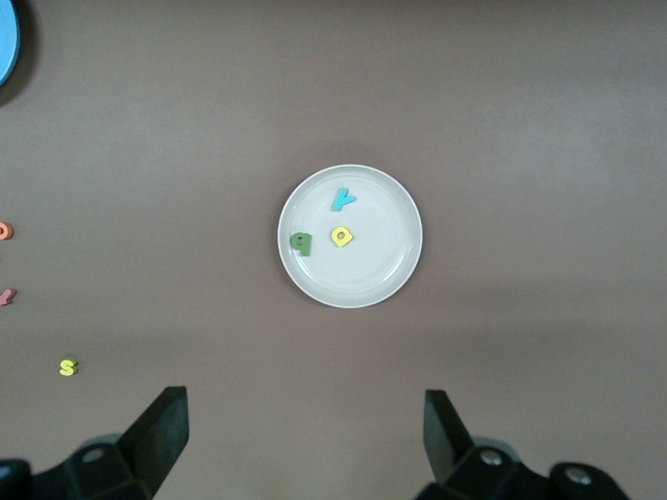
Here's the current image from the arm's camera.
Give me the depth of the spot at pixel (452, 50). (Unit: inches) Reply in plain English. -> It's roughly 21.4 in from the lens.
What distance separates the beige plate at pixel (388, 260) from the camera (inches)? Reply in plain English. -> Maybe 22.7 in.
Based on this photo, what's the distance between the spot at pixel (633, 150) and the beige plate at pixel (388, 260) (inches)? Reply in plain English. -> I get 14.9 in.
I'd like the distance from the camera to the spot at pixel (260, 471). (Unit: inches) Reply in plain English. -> The depth is 24.6 in.
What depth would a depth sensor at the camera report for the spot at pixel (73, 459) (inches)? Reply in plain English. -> The spot at pixel (73, 459) sits about 4.1 in away.
